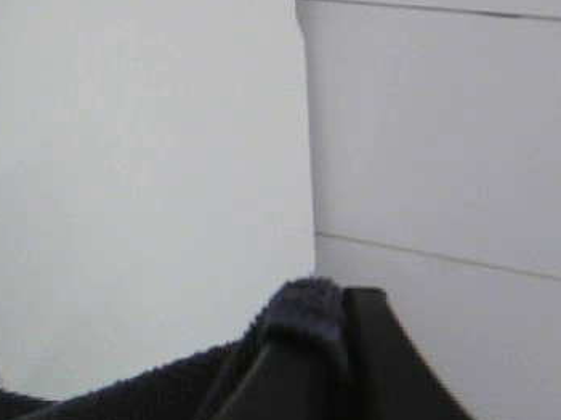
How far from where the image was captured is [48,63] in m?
0.577

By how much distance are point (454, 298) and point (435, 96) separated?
1.130 feet

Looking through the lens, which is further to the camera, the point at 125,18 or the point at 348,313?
the point at 125,18

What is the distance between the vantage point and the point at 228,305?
93.6 cm

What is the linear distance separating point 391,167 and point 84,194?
56.1 centimetres

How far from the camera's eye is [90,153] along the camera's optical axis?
25.22 inches

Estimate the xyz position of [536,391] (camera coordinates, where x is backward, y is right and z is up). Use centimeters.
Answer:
(-124.6, 39.9, -28.2)

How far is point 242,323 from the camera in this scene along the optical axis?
983 millimetres

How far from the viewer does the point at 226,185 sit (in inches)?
34.70

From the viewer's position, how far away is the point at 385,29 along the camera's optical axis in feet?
3.236

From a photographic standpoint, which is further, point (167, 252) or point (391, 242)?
point (391, 242)

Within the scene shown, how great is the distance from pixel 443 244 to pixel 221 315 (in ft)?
1.263

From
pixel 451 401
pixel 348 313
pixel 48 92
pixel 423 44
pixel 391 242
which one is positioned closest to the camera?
pixel 451 401

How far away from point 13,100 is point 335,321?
49.3 cm

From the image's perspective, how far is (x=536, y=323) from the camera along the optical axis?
1169 mm

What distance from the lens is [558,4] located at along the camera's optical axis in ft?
2.883

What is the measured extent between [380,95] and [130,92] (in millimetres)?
455

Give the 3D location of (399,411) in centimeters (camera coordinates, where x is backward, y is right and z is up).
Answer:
(-8.4, 1.3, -2.1)

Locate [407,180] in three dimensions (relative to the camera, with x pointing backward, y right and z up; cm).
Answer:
(-110.9, 18.0, 4.2)

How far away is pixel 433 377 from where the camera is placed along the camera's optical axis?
0.299 ft

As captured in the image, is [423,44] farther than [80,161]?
Yes

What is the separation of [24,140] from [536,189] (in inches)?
27.46

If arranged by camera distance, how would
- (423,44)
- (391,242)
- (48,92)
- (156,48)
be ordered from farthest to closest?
(391,242) > (423,44) > (156,48) > (48,92)
